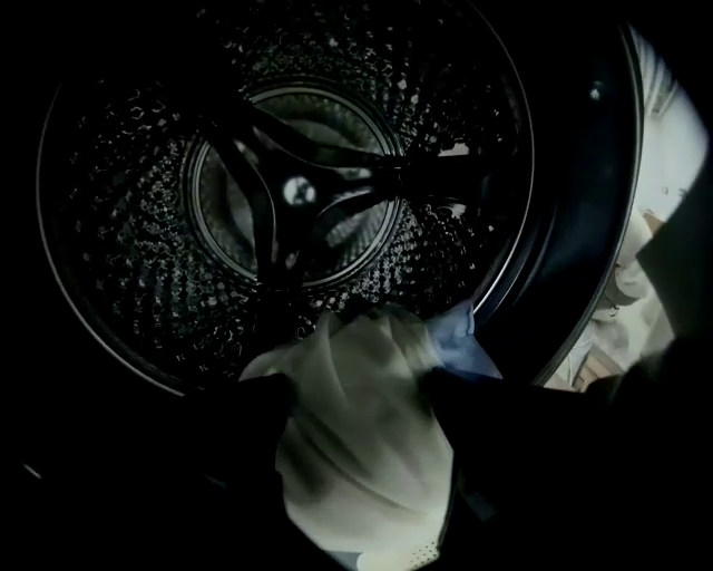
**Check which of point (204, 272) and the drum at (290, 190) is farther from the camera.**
the drum at (290, 190)

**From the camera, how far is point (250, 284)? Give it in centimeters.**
36.1 centimeters

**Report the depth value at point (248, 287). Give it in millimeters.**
352 millimeters

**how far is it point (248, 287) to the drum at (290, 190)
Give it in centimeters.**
23.8 centimeters

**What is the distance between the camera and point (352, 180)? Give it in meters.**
0.346 meters

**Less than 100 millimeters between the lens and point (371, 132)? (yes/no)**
no

